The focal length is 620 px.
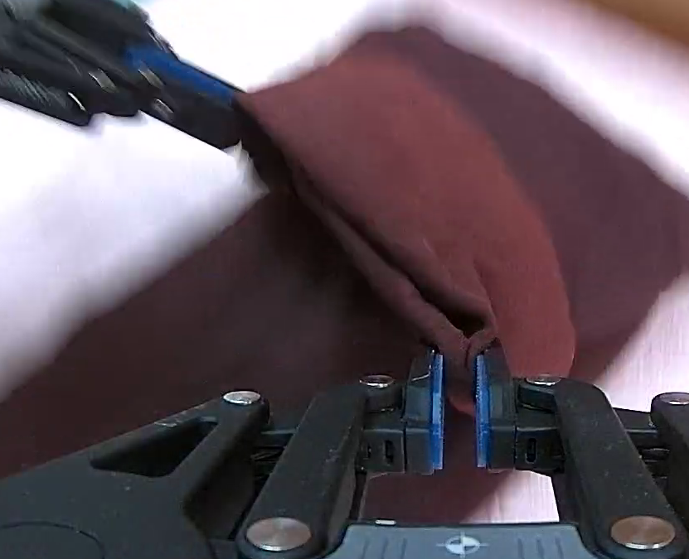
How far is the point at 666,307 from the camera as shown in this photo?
0.326m

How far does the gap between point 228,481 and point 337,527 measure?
19 millimetres

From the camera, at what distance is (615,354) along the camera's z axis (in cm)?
31.3

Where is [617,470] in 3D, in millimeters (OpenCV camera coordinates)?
(33, 24, 69)

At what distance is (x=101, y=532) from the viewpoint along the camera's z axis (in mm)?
61

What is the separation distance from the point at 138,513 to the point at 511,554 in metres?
0.041

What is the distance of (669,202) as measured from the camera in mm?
362

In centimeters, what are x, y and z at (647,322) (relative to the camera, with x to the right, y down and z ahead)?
(17.1, 2.7, 32.2)

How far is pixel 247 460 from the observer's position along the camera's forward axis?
3.34 inches

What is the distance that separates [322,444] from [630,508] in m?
0.041

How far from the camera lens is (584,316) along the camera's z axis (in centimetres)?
32.6

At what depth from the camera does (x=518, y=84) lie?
0.441 meters

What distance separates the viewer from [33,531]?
2.37 inches

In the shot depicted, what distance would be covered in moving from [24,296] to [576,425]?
464mm

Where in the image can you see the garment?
(430, 166)
